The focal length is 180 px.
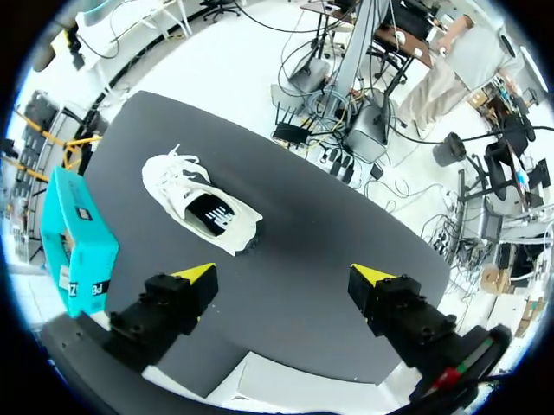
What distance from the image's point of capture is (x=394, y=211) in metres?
1.115

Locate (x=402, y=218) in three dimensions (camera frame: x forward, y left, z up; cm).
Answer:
(110.5, -88.0, -10.7)

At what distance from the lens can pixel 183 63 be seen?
1.383 m

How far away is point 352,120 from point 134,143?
3.576ft

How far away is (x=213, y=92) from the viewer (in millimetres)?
1267

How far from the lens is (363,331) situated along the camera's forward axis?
294 mm

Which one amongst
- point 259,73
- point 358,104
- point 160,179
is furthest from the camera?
point 259,73

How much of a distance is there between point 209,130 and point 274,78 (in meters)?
1.280

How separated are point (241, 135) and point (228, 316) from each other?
0.379 meters

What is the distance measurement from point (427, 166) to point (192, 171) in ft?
5.561

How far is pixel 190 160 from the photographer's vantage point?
0.358m

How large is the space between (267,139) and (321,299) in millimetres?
342

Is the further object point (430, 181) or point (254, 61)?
point (254, 61)

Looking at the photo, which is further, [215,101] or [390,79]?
[390,79]

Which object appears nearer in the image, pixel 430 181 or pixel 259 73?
pixel 430 181

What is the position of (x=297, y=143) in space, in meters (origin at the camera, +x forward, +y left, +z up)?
(1.058, -0.098, 0.365)

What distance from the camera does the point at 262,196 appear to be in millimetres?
346

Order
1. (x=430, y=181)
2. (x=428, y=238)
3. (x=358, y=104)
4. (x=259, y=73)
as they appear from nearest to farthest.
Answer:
(x=358, y=104), (x=428, y=238), (x=430, y=181), (x=259, y=73)

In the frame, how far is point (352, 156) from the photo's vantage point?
3.327 ft

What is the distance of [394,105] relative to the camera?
0.899 m

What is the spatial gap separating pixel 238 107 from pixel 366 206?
124.1 centimetres

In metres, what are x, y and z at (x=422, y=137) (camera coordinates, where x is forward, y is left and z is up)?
(1.213, -1.295, 0.600)

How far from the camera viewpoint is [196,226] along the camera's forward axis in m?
0.261
